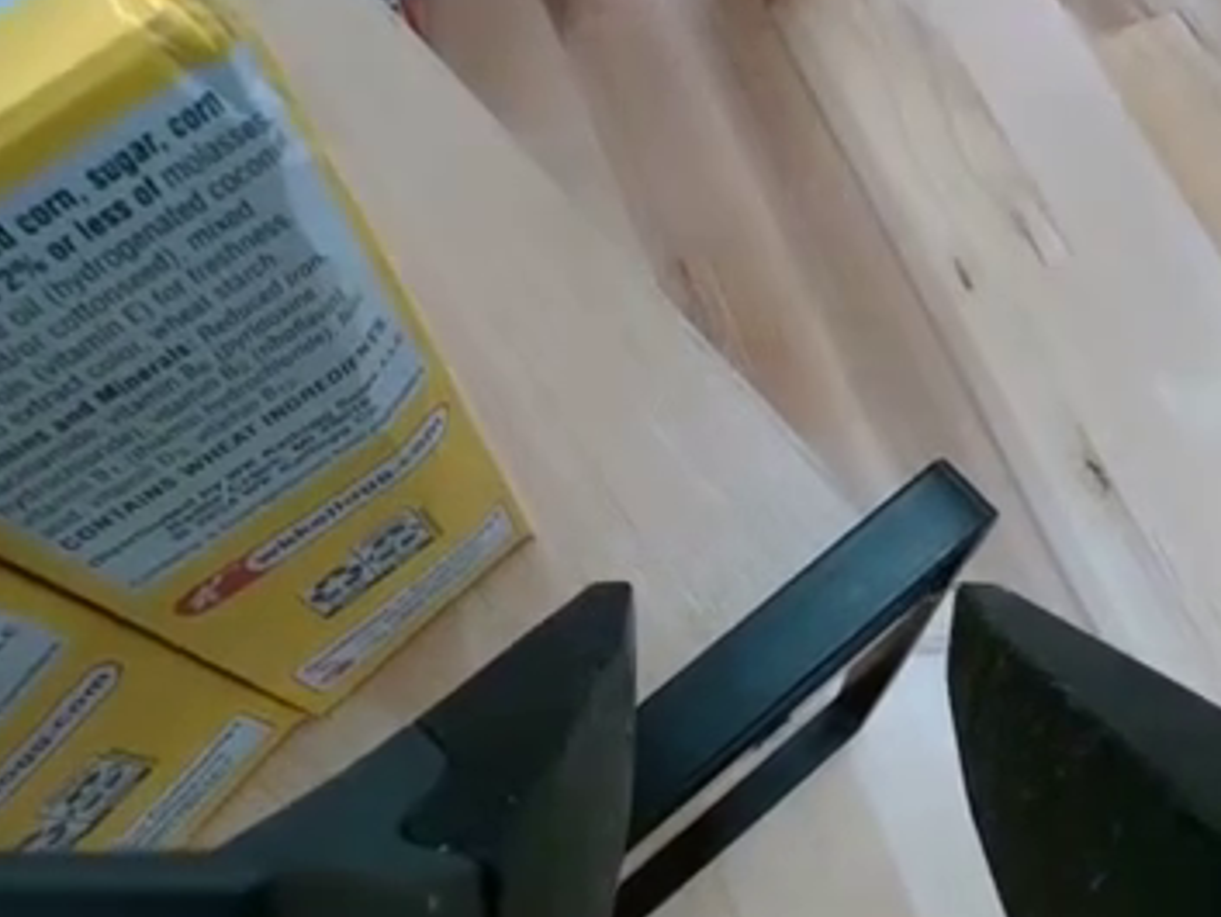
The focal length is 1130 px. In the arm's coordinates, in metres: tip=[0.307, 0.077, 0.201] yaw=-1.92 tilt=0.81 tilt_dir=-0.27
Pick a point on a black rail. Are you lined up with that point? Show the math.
Black rail: pixel (804, 662)
Going straight down, the gripper lands at: (800, 701)
Error right in the picture ≈ 0.001 m
Error up in the picture ≈ 0.004 m
Picture right, in the arm's axes = (cos(yaw), sin(yaw)) = (cos(-1.92), sin(-1.92)) = (-0.342, -0.940)
Picture up, in the arm's axes = (-sin(yaw), cos(yaw)) = (0.940, -0.342)
Move = error right × picture right + error up × picture up = 0.001 × (-0.342, -0.940) + 0.004 × (0.940, -0.342) = (0.003, -0.002) m
Target = tip + move = (0.307, 0.077) + (0.003, -0.002) = (0.310, 0.075) m
Length of the move = √(0.003² + (-0.002)²) = 0.004 m
Lined up (within 0.02 m)? 0.004 < 0.02, so yes
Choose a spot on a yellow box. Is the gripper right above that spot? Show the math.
Yellow box: pixel (57, 299)
Going straight down, the gripper lands at: (800, 701)
Error right in the picture ≈ -0.048 m
Error up in the picture ≈ 0.009 m
Picture right, in the arm's axes = (cos(yaw), sin(yaw)) = (cos(-1.92), sin(-1.92)) = (-0.342, -0.940)
Picture up, in the arm's axes = (-sin(yaw), cos(yaw)) = (0.940, -0.342)
Move = error right × picture right + error up × picture up = -0.048 × (-0.342, -0.940) + 0.009 × (0.940, -0.342) = (0.025, 0.042) m
Target = tip + move = (0.307, 0.077) + (0.025, 0.042) = (0.332, 0.119) m
Length of the move = √(0.025² + 0.042²) = 0.049 m
Lined up (within 0.02 m)? 0.049 ≥ 0.02, so no
